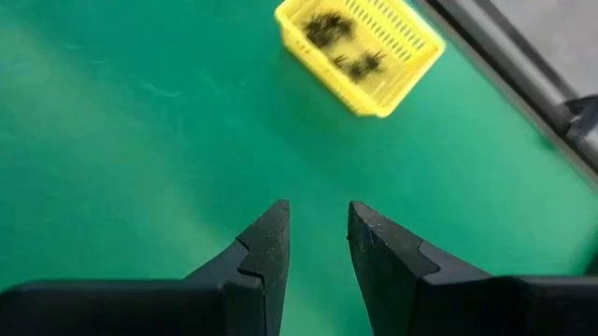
point (x=48, y=229)-point (x=439, y=145) closer to camera: Point (x=48, y=229)
dist point (x=439, y=145) to point (x=317, y=219): 18.0 cm
how much farther point (x=544, y=24) is than point (x=494, y=138): 112.0 cm
